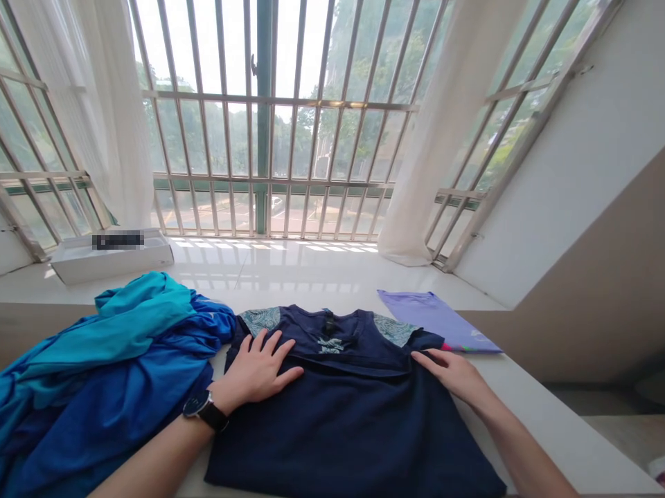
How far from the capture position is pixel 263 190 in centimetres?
110.8

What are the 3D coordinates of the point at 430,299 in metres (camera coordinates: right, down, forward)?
(0.265, 0.189, 0.676)

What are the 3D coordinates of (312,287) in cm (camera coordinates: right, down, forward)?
(-14.8, 35.6, 152.3)

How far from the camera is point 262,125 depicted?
0.932m

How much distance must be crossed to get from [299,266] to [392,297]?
0.836 metres

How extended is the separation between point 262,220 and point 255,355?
0.997 metres

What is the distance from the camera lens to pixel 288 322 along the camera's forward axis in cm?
50.1

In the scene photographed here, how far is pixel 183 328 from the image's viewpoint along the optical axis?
35.4 cm

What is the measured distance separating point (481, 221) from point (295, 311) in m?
0.835

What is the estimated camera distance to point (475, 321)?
5.496 ft

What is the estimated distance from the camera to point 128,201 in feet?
2.771

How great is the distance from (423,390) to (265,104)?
1293 mm

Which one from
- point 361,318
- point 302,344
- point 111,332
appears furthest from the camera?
point 361,318

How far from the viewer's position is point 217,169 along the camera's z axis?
37.91 inches

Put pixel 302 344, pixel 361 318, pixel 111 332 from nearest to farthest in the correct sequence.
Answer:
pixel 111 332 < pixel 302 344 < pixel 361 318

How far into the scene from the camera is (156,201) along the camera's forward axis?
97.8cm

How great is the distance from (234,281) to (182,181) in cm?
91.6

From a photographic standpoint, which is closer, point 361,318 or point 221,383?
point 221,383

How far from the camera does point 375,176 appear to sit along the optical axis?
121.1 centimetres

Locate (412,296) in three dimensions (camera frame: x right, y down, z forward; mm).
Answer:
(220, 182, 683)

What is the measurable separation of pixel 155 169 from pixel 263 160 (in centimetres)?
51.4

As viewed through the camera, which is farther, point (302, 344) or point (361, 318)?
point (361, 318)
